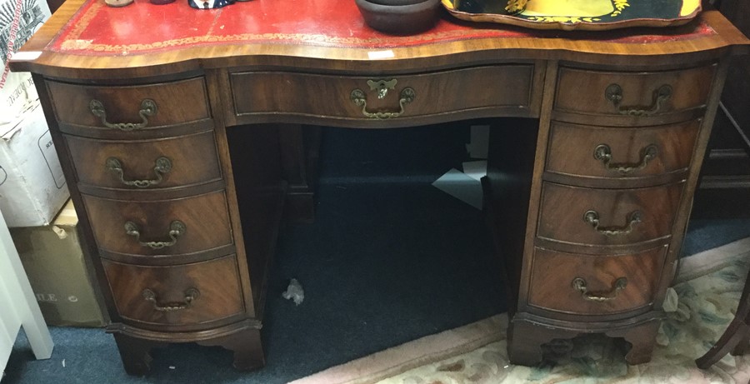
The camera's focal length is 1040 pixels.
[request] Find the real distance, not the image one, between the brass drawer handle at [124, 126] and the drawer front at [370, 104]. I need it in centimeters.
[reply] Around 43.4 centimeters
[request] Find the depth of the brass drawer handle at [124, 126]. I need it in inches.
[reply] Around 72.1 inches
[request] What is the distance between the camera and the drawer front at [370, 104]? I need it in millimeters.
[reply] Around 1839 millimeters
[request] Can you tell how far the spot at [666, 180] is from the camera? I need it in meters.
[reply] Around 1.919 meters
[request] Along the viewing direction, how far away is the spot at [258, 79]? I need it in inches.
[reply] Around 71.7 inches
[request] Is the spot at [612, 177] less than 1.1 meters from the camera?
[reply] No
